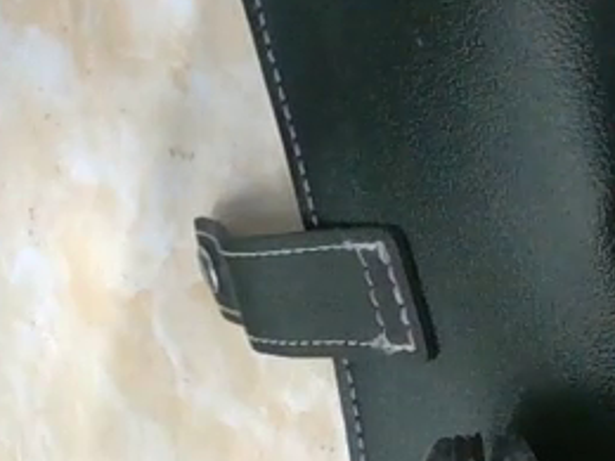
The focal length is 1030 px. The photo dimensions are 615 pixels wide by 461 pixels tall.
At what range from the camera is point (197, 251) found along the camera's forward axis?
231 millimetres

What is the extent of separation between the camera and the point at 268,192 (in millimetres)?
205

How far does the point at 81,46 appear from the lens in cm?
25.9

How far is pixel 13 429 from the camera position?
33.6 cm

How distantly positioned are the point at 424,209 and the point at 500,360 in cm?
2.4

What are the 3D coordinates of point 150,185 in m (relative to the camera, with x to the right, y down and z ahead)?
(-0.034, -0.009, 0.243)

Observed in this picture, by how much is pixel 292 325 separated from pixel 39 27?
13.2cm

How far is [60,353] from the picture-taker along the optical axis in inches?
11.72

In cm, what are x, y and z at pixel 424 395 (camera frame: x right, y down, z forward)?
(1.8, 2.6, 15.7)

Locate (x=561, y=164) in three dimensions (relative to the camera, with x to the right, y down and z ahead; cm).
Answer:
(3.2, -0.8, 12.5)

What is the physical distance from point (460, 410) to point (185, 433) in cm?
11.1

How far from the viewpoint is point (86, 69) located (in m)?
0.259

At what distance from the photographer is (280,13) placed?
0.162 meters

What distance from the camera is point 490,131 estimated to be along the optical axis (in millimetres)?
133

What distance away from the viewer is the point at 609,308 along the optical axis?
12.4 cm

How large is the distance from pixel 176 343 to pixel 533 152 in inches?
5.31

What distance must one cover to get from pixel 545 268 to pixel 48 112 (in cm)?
17.9
